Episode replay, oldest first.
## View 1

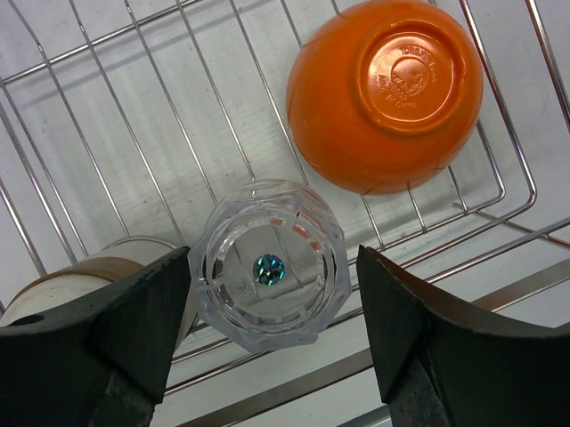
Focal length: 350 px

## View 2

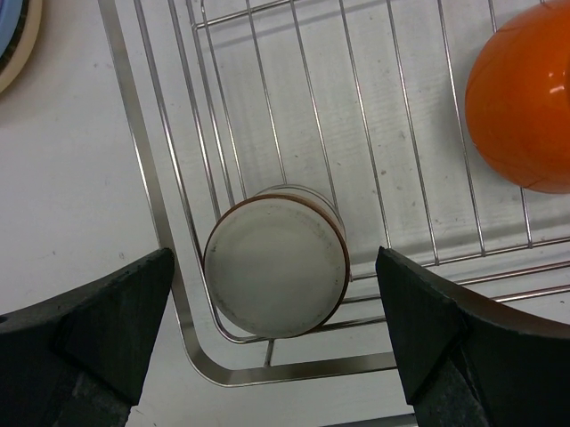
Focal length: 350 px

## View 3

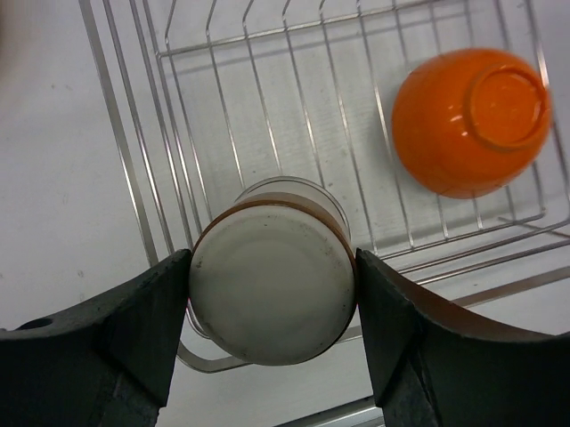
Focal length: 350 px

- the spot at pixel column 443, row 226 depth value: 30.2 centimeters
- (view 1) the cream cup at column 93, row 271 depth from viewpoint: 14.5 centimeters
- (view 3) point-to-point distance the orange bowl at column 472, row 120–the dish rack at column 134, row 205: 25.6 centimeters
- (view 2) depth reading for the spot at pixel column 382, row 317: 25.5 centimeters
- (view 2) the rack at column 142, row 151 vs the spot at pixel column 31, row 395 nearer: the spot at pixel column 31, row 395
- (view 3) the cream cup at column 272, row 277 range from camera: 12.7 centimeters
